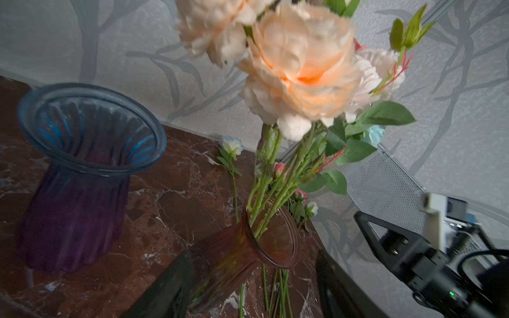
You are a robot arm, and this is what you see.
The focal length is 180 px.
**Question:** If a loop walks image rows from top to bottom, which of the purple vase seen at (101, 138) or the brown vase seen at (227, 255) does it hit first?
**Answer:** The purple vase.

**Question:** In image pixels, stepping by dx = x of the brown vase seen at (227, 255) minus x of the purple vase seen at (101, 138) moves you which way, right or left?
**Answer:** Right.

**Question:** Relative to the gripper in the camera image, which side does the purple vase seen at (101, 138) leave unoccupied, left or right?
**Answer:** Right.

